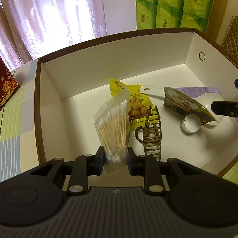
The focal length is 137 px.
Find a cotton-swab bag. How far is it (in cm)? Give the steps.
Position in the image: (112, 126)
Opposite edges: (96, 130), (130, 130)
Apparent size = 130 - 96 = 34 px
True size ≈ 3.8 cm
Distance from the camera = focal length * true size / apparent size = 137 * 3.8 / 34 = 15.3 cm
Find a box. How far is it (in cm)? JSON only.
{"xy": [100, 60], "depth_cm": 23.5}
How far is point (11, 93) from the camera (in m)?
0.294
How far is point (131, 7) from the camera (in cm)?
66.4
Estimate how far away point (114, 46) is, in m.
0.218
